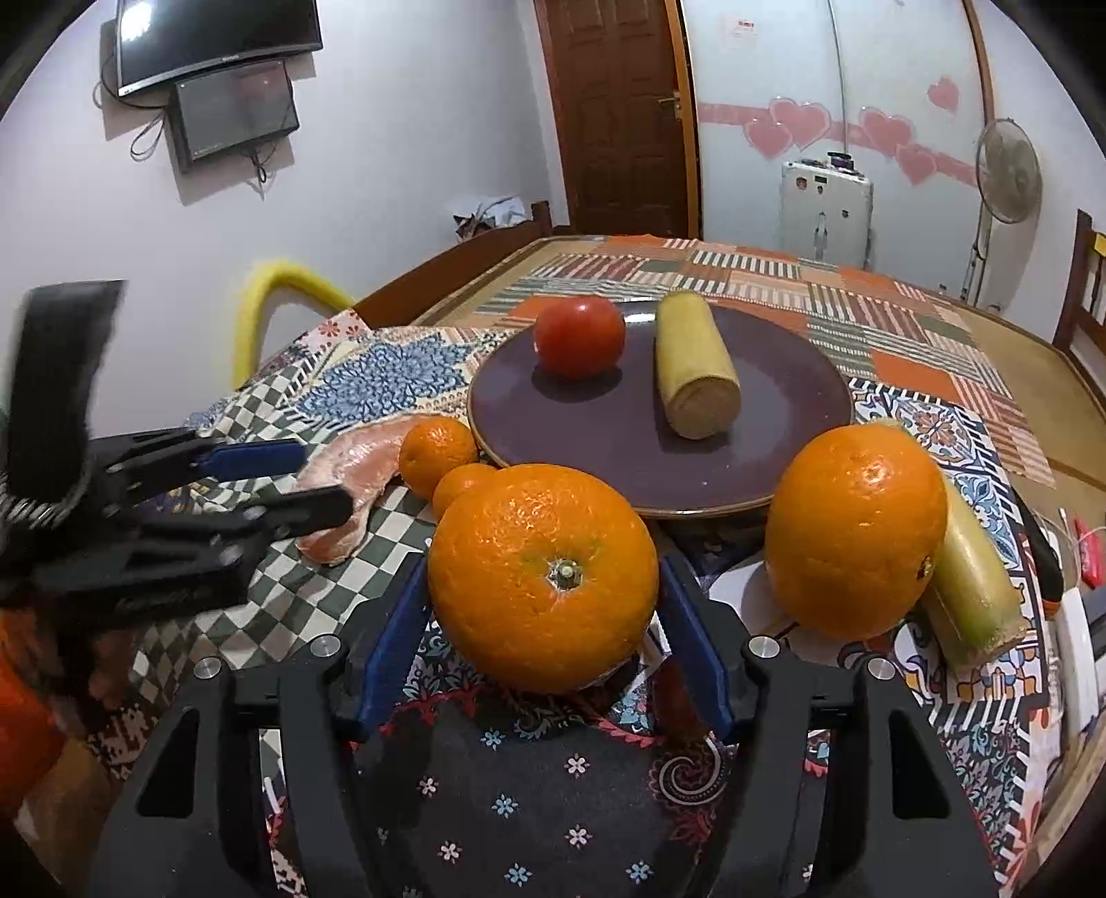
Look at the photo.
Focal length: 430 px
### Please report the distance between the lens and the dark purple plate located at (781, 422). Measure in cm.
Somewhere near 17.8 centimeters.

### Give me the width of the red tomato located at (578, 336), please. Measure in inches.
Just about 1.9 inches.

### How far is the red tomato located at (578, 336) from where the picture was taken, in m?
It's 0.206 meters away.

